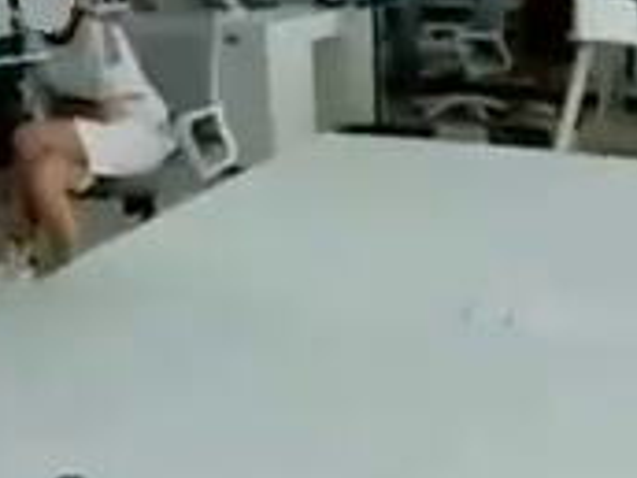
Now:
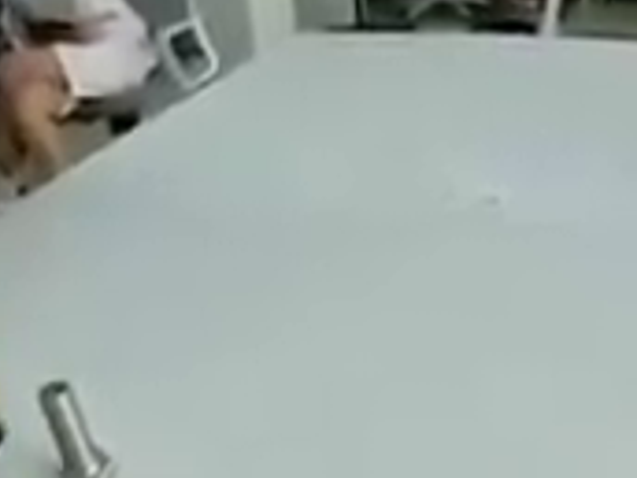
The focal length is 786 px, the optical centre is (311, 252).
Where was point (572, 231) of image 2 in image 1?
[582, 353]
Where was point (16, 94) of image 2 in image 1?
[34, 163]
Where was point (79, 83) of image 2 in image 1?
[97, 160]
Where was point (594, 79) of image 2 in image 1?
[609, 194]
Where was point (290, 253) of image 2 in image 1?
[304, 359]
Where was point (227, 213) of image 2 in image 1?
[243, 313]
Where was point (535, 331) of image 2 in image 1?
[542, 453]
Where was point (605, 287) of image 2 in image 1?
[613, 411]
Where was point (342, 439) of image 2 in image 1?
out of view
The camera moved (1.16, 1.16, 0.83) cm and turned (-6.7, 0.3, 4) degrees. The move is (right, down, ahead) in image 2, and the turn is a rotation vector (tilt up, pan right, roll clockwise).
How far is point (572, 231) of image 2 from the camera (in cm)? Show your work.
Match in image 1: (582, 353)
Lens distortion: too large to triangulate
Depth by eye ≈ 60.3 cm
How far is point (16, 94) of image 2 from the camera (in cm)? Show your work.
Match in image 1: (34, 163)
Lens distortion: too large to triangulate
Depth by eye ≈ 270.8 cm
